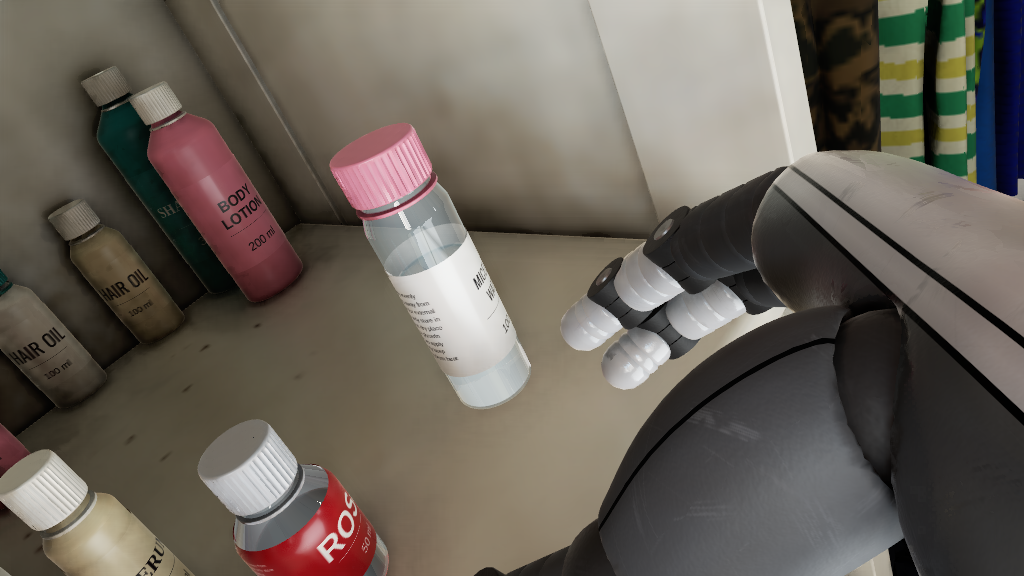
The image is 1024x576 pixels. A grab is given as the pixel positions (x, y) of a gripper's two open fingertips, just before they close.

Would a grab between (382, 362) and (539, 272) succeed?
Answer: Yes

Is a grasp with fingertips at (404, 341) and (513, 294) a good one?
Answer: Yes

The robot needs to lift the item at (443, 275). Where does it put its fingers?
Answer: [[395, 351], [525, 285]]

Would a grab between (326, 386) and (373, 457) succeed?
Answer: No

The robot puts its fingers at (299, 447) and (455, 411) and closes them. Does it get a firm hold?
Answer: No

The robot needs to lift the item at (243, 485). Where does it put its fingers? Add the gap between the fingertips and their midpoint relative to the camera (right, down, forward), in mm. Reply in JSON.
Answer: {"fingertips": [[220, 553], [334, 456]], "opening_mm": 51, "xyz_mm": [-86, 80, 262]}

